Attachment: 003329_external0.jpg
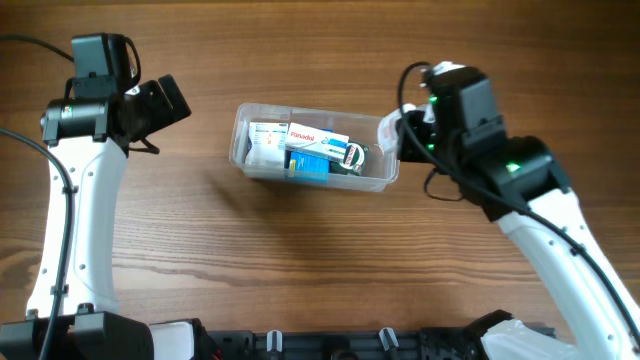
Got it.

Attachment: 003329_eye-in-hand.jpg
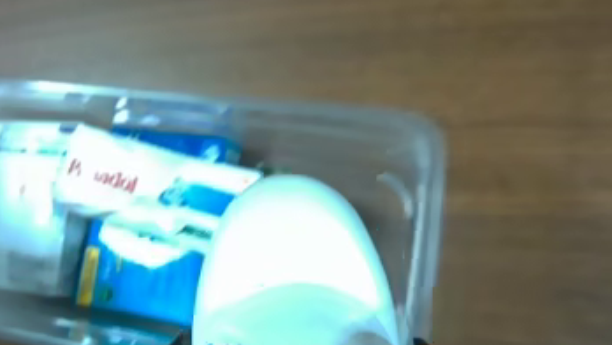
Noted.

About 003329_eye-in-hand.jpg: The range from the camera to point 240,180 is 31.2cm.
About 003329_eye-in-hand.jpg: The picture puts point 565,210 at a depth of 32.1cm.
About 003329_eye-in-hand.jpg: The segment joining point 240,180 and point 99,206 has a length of 8.4cm.
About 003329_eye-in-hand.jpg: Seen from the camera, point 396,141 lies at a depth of 35.3cm.
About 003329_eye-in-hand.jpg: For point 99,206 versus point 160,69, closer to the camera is point 99,206.
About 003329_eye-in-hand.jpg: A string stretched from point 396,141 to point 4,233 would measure 25.1cm.
